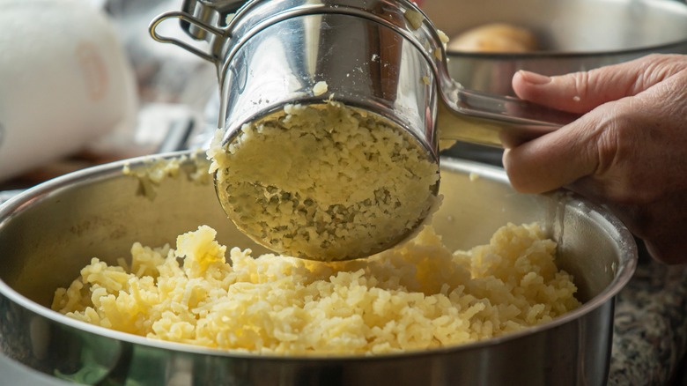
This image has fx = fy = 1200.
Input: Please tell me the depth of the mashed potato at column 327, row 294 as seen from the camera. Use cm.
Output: 41.7 cm.
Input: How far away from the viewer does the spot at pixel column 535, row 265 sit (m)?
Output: 0.462 m.
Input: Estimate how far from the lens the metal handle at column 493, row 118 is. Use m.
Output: 0.446 m.
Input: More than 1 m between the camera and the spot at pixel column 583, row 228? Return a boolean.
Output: False
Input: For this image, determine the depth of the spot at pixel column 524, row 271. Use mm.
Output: 457 mm.
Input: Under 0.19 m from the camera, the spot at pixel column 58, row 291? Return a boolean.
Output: False
